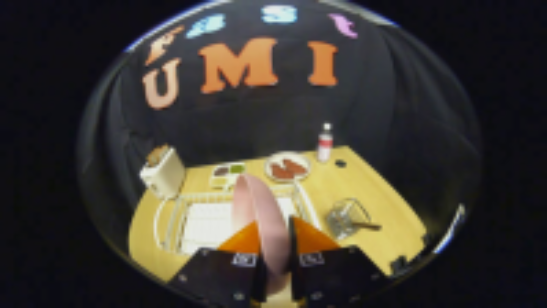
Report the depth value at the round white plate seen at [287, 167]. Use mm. Roughly 555mm from the viewpoint.
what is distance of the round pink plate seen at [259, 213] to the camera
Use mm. About 99mm.
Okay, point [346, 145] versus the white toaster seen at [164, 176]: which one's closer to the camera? Closer: the white toaster seen at [164, 176]
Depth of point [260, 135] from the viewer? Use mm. Estimated at 660mm.
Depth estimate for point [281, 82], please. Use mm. I'd say 519mm.
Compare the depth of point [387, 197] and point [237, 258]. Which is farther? Point [387, 197] is further away.
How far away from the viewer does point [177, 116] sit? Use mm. Maybe 520mm.
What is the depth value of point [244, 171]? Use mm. I'd say 553mm.
